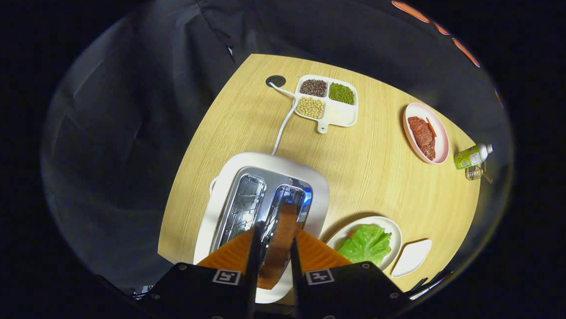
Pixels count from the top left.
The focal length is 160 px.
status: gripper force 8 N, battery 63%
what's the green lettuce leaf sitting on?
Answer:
a white plate
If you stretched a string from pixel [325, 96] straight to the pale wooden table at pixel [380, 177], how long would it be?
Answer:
25.5 centimetres
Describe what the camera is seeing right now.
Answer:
A fisheye view of a wooden table with a white toaster, plates of food and a divided tray of beans, with gripper fingers reaching in at the bottom.
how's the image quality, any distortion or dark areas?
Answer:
Strong fisheye distortion with black edges, but the table is well lit and mostly clear.
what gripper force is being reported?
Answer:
8 N
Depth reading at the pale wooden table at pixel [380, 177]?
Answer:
31.8 centimetres
